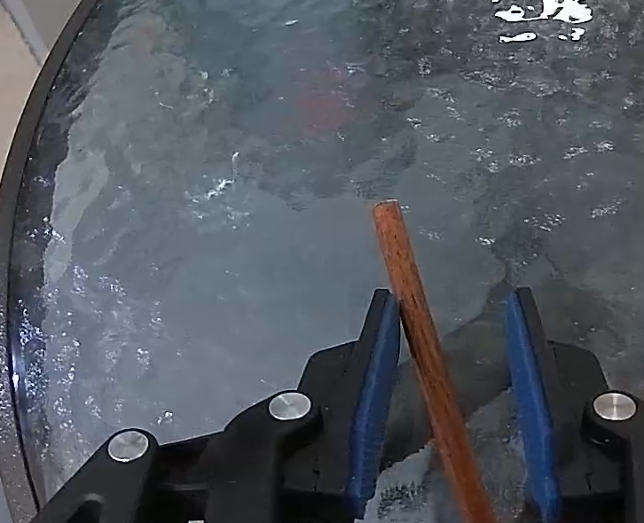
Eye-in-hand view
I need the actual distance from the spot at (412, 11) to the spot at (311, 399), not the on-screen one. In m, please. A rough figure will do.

roughly 0.15 m

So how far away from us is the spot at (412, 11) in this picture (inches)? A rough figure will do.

roughly 7 in

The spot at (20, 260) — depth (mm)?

roughly 172 mm

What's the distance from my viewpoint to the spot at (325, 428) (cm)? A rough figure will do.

roughly 8 cm

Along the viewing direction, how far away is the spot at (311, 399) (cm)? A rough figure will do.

roughly 9 cm

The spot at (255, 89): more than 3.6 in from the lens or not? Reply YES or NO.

YES

